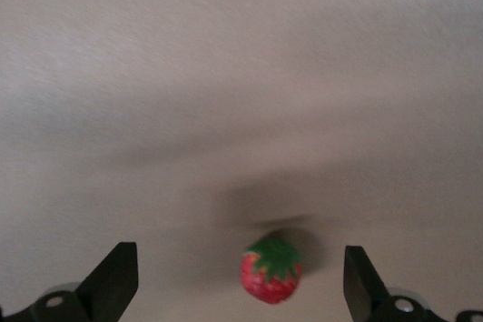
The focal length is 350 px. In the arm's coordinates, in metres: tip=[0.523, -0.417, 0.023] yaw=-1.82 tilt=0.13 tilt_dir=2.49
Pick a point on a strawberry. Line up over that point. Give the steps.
Strawberry: at (271, 260)
Going straight down, the gripper lands at: (246, 240)
Gap right in the picture ≈ 0.014 m
Gap up in the picture ≈ -0.004 m
Picture right, in the arm's axes = (cos(yaw), sin(yaw)) = (cos(-1.82), sin(-1.82)) = (-0.247, -0.969)
Picture up, in the arm's axes = (-sin(yaw), cos(yaw)) = (0.969, -0.247)
Move = gap right · picture right + gap up · picture up = 0.014 · (-0.247, -0.969) + (-0.004) · (0.969, -0.247) = (-0.007, -0.013) m
New position = tip + move = (0.523, -0.417) + (-0.007, -0.013) = (0.516, -0.430) m
Length of the move = √((-0.007)² + (-0.013)²) = 0.015 m
Lined up to begin with (within 0.02 m)? 0.015 < 0.02, so yes
